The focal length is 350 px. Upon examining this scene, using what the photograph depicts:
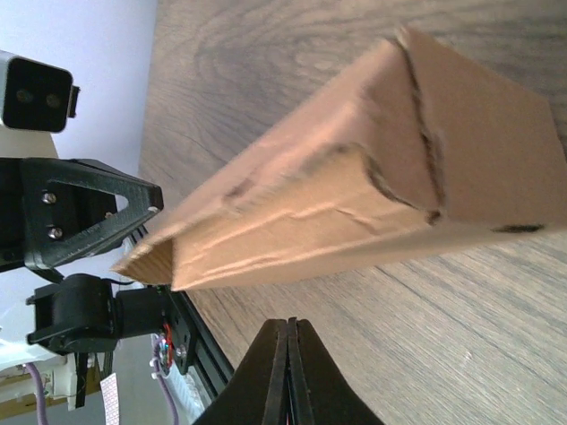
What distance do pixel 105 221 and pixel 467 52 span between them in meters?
0.210

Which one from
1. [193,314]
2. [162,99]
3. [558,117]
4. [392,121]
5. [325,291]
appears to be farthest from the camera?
[162,99]

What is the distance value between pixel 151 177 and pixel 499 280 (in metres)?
0.533

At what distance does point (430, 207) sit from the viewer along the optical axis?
0.242 feet

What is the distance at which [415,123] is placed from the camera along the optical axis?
77mm

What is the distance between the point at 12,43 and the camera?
1.719 feet

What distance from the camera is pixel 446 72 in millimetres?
87

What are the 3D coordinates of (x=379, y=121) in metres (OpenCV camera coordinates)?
(0.019, -0.018, 0.070)

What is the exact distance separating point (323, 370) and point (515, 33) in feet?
0.521

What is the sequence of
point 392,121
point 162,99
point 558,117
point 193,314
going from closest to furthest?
point 392,121
point 558,117
point 193,314
point 162,99

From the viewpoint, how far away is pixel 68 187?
0.210 metres

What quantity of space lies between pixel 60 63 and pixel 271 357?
669 millimetres

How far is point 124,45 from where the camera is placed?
600 mm

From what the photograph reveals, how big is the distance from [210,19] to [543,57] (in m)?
0.356

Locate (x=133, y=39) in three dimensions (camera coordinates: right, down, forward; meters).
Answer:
(-0.262, -0.303, 0.603)

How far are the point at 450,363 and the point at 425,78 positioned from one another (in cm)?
14.2

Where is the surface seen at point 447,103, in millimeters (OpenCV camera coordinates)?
(40, -26, 84)

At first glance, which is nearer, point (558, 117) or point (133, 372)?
point (558, 117)

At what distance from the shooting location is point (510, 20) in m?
0.147

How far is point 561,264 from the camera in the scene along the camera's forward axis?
132 millimetres

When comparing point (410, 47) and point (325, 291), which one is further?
point (325, 291)

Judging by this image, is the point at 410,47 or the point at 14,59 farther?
the point at 14,59

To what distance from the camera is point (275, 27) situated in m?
0.288
